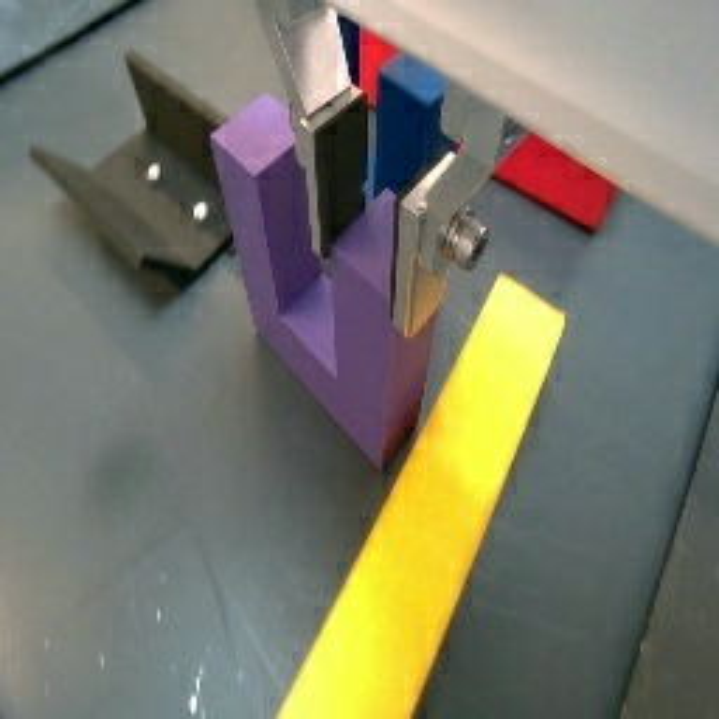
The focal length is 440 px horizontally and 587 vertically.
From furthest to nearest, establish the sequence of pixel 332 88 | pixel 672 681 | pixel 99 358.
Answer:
pixel 99 358
pixel 672 681
pixel 332 88

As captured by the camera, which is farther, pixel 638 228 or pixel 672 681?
pixel 638 228

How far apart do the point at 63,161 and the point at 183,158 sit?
0.255ft

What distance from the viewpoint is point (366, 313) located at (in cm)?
16.4

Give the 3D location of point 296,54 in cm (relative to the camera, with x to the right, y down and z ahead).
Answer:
(-1.6, -6.5, 12.4)

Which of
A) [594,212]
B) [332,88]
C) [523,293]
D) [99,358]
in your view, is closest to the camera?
[332,88]

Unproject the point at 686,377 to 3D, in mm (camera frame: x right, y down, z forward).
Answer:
(188, 8, 243)

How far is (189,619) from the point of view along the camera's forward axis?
0.195 m

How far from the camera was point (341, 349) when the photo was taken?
0.196m

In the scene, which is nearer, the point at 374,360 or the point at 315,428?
the point at 374,360

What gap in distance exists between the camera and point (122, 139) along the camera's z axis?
34.5 cm

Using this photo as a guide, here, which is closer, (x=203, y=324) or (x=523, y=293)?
(x=523, y=293)

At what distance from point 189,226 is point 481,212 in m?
0.199

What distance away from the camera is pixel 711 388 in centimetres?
24.0

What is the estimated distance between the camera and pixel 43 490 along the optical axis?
0.728 ft

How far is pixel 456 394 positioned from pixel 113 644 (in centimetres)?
17.3

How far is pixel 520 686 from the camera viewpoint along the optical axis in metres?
0.182

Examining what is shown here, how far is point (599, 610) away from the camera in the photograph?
0.636 ft

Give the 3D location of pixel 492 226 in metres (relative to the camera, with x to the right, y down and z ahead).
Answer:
(0.096, -0.068, 0.296)

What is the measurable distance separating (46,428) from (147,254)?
3.55 inches

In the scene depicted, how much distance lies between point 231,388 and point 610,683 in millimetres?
208

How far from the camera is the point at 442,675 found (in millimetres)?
184

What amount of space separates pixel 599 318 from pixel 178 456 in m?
0.249
